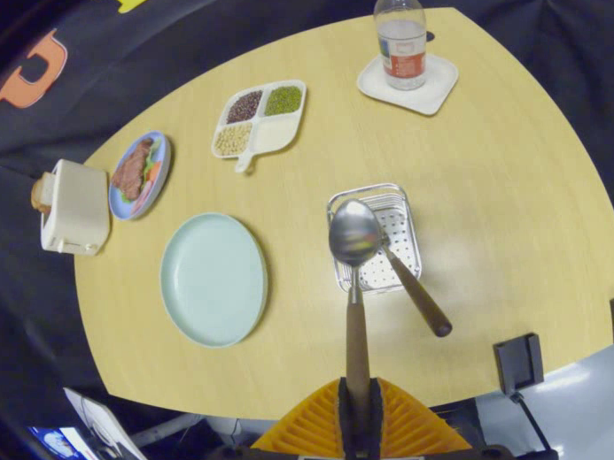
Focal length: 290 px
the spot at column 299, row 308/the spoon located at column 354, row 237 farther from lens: The spot at column 299, row 308
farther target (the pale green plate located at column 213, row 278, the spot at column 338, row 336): The pale green plate located at column 213, row 278
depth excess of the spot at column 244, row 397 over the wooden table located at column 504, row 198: 7.4 cm
